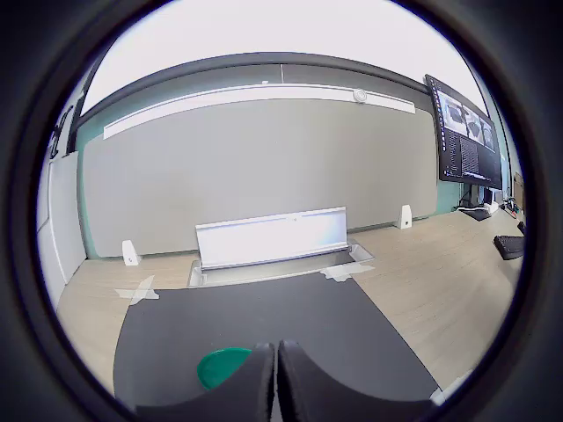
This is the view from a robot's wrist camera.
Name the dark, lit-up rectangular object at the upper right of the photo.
A computer monitor
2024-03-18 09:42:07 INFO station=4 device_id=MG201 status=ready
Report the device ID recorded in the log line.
MG201
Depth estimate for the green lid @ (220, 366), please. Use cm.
21.9
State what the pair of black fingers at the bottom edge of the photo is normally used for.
Gripping and picking up objects
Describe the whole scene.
A wide-angle view shows a light wood desk with a dark mat taped to it and a round green object lying on the mat. A grey partition panel stands behind the desk, with a lit computer monitor on the right. Black gripper fingers reach in from the bottom edge.
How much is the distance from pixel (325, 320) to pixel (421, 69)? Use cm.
73.3
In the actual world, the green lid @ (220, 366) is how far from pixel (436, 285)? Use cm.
34.7
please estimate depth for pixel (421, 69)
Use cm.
46.4
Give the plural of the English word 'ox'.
Oxen
